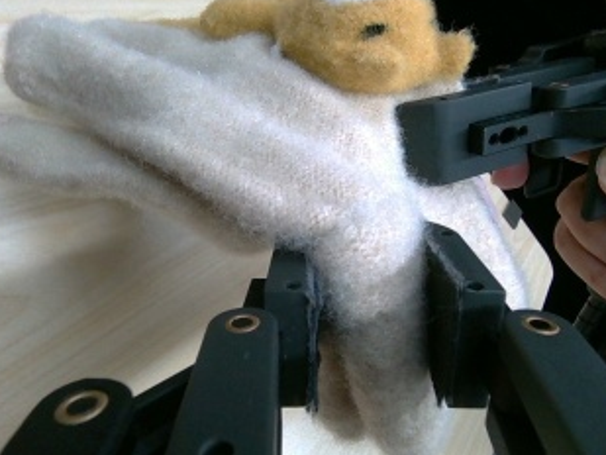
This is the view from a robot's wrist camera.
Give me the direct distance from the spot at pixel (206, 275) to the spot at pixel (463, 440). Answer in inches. About 7.8 in apart.
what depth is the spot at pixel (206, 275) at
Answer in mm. 221 mm from the camera.
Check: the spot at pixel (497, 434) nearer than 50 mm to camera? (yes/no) No.
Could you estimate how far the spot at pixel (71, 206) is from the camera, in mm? Maybe 199 mm.
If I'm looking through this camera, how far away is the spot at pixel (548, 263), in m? Roughly 0.469 m from the viewpoint.
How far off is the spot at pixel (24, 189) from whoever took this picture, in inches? It's about 7.5 in away.
